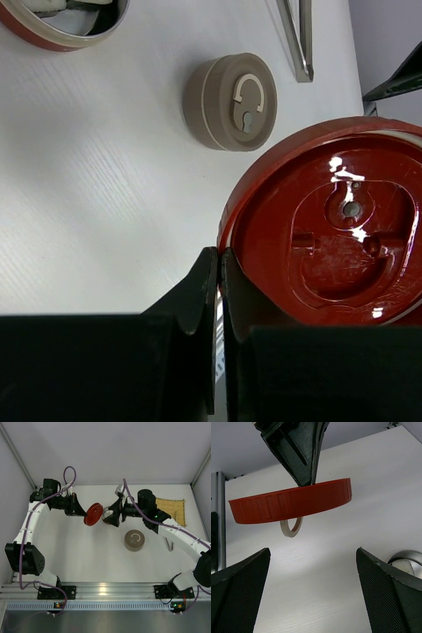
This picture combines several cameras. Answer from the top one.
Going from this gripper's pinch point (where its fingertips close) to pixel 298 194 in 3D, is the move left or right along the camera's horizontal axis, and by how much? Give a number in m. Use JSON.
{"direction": "right", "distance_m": 0.034}

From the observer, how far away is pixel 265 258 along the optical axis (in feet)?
0.502

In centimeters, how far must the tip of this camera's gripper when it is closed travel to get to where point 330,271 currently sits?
5.7

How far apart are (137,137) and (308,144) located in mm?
292

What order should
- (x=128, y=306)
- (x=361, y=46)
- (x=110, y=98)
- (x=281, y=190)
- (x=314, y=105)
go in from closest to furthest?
(x=281, y=190) → (x=110, y=98) → (x=128, y=306) → (x=314, y=105) → (x=361, y=46)

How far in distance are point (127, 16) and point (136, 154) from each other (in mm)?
144

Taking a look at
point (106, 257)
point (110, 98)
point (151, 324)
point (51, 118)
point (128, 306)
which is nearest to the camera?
point (151, 324)

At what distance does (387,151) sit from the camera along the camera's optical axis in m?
0.137

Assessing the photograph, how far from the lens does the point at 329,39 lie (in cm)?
64.1

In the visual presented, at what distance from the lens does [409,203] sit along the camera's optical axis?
15.0 cm

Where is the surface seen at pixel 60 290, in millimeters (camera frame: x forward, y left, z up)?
(349, 153, -81)

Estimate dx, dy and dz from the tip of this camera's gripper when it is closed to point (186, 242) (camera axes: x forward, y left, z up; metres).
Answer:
(0.312, 0.036, -0.022)

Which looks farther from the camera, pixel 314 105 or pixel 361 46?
pixel 361 46

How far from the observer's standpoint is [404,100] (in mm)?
781

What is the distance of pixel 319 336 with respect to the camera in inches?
1.29

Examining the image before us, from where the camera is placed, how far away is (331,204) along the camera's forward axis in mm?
150

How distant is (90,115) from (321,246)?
0.910ft

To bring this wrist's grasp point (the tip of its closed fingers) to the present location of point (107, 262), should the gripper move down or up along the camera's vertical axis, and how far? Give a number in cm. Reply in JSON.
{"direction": "down", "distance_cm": 3.8}

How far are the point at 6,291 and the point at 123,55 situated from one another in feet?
0.853

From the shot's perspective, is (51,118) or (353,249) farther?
(51,118)

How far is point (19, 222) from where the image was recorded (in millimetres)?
313

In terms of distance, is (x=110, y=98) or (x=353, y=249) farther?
(x=110, y=98)

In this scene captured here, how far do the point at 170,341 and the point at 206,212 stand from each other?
1.442 feet

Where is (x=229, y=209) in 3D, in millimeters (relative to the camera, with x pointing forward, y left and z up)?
(137, -8, 1)

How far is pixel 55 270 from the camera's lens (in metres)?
0.343

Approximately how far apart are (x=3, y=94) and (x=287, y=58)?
0.432m

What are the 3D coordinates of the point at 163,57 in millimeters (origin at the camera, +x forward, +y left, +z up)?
(394, 54, 176)
